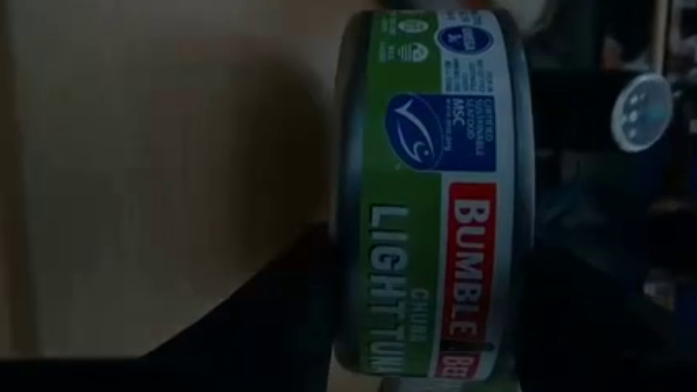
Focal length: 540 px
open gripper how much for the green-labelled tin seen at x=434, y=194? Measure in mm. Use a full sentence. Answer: The width across the green-labelled tin seen at x=434, y=194 works out to 29 millimetres.
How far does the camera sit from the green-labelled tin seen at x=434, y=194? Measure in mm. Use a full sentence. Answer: The camera is separated from the green-labelled tin seen at x=434, y=194 by 85 millimetres.
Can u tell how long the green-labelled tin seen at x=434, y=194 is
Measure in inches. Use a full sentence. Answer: Tip to tip, the green-labelled tin seen at x=434, y=194 measures about 2.7 inches.
